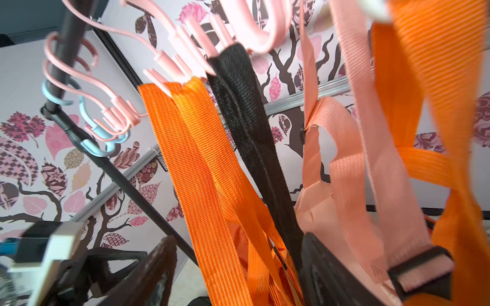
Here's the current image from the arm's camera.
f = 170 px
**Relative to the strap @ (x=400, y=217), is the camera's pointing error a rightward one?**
no

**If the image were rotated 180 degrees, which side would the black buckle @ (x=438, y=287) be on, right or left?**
left

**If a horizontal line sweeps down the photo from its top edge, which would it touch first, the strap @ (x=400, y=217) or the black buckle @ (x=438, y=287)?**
the strap

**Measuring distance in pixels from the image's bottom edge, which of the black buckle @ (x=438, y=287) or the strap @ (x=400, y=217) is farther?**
the strap

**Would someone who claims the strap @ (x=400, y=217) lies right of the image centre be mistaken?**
no

